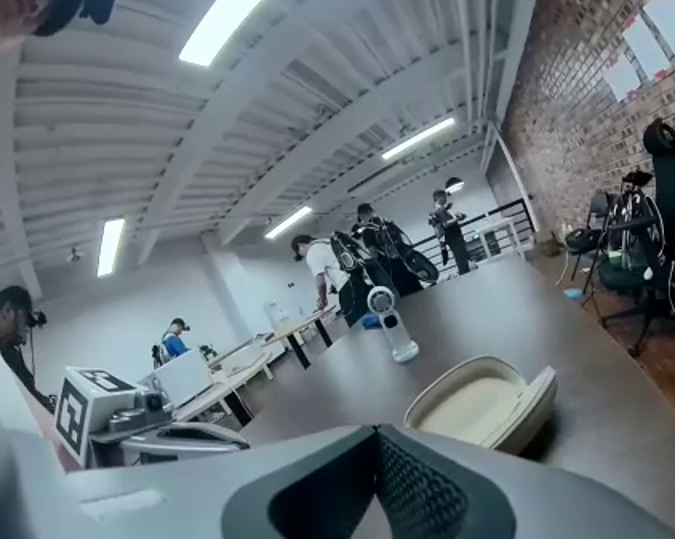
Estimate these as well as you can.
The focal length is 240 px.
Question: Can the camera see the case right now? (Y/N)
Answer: Y.

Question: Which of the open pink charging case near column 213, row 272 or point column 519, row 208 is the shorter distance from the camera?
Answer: Can't see any open pink charging case.

